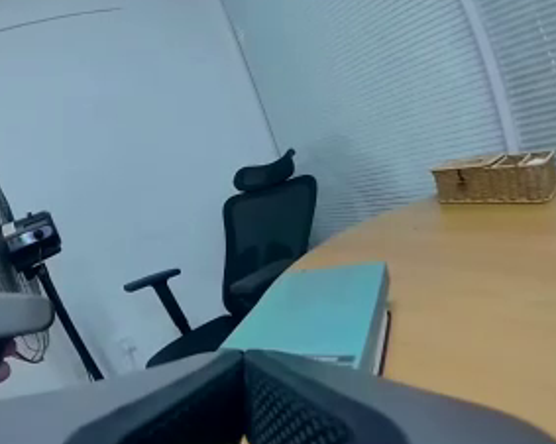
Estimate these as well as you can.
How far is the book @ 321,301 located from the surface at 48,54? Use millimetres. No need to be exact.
1644
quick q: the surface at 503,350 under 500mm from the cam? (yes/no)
yes
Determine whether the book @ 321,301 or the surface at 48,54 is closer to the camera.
book @ 321,301
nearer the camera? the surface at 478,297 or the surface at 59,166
surface at 478,297
